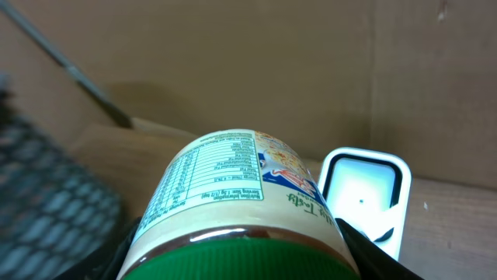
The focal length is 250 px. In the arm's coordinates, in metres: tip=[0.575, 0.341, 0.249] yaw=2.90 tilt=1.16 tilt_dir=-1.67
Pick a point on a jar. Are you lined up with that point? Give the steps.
Jar: pixel (237, 224)
Where the gripper would land, going straight down: (245, 230)
Error right in the image ≈ 0.009 m (measured parallel to the ground, though from here the point appears left of the landing spot)
Error up in the image ≈ -0.010 m (measured parallel to the ground, though from here the point appears above the landing spot)
Image right, in the arm's axes = (cos(yaw), sin(yaw)) = (cos(2.90), sin(2.90)) = (-0.971, 0.239)
Image up, in the arm's axes = (-sin(yaw), cos(yaw)) = (-0.239, -0.971)
Move = error right × image right + error up × image up = 0.009 × (-0.971, 0.239) + (-0.010) × (-0.239, -0.971) = (-0.006, 0.012) m
Goal = tip + move = (0.575, 0.341) + (-0.006, 0.012) = (0.569, 0.353) m
Length of the move = √((-0.006)² + 0.012²) = 0.013 m
Lined up (within 0.02 m)? 0.013 < 0.02, so yes
